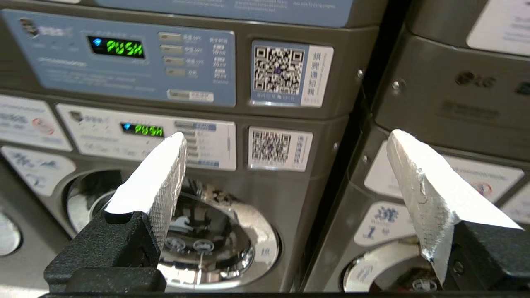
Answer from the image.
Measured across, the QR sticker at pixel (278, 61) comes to 61mm.
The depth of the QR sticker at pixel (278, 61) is 337mm.
